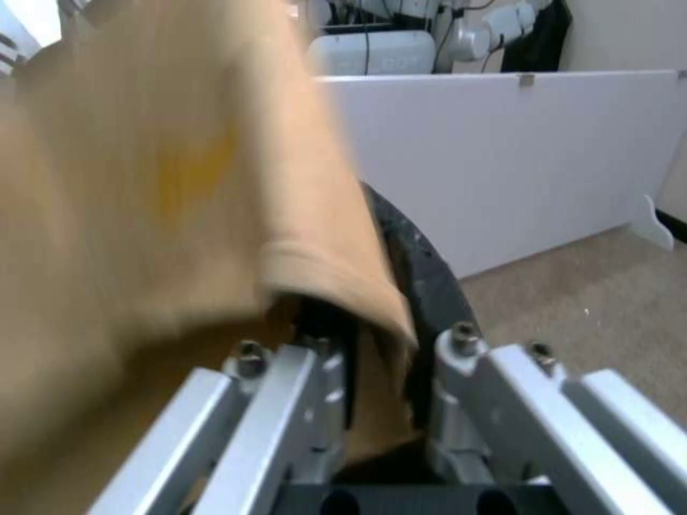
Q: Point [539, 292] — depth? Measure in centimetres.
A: 94.2 cm
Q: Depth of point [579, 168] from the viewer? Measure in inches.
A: 38.6 in
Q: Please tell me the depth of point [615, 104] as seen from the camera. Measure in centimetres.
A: 94.7 cm
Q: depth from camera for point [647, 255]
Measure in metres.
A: 1.117 m
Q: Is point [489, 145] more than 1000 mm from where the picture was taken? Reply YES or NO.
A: NO
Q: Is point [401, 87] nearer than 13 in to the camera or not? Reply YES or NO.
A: NO
